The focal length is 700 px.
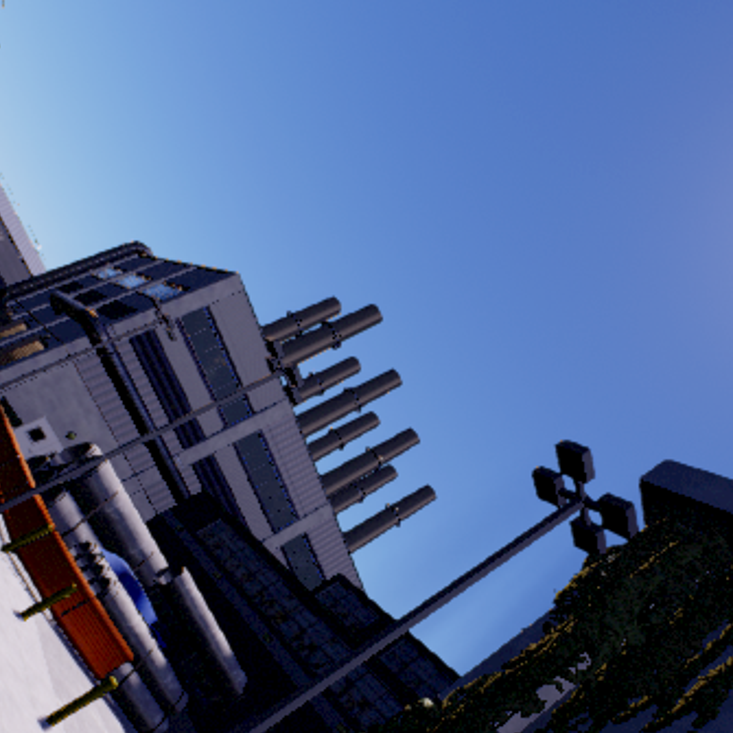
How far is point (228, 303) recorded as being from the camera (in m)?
41.8

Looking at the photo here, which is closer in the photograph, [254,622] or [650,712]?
[650,712]

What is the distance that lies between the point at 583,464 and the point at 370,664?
14.4 m

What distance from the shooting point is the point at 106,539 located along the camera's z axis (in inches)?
1101

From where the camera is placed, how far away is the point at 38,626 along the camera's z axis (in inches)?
673

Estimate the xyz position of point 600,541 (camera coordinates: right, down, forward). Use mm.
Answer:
(4512, 3391, 12768)

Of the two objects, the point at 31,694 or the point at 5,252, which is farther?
the point at 5,252

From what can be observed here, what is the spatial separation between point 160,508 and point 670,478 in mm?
35562

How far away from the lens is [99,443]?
39425mm

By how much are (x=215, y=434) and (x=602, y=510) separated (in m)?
33.0

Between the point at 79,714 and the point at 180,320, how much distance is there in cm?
2744

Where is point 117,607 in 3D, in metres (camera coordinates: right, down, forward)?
(-7.88, 7.77, 22.01)

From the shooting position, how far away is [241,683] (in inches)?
942

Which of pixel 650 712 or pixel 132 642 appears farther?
pixel 132 642

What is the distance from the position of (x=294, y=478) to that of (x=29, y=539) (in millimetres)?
27444

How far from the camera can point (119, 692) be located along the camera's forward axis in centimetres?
2186

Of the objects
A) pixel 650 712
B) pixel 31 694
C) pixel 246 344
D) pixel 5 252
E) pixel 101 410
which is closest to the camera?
pixel 650 712

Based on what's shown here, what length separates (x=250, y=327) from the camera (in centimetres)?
4267

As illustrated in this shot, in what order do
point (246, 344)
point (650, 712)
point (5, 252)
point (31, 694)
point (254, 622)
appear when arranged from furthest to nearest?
point (5, 252), point (246, 344), point (254, 622), point (31, 694), point (650, 712)

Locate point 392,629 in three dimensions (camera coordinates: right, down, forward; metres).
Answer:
(0.44, 4.36, 11.00)

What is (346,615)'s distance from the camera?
1207 inches

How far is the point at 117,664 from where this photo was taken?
20568 millimetres

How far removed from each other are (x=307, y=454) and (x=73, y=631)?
86.7ft
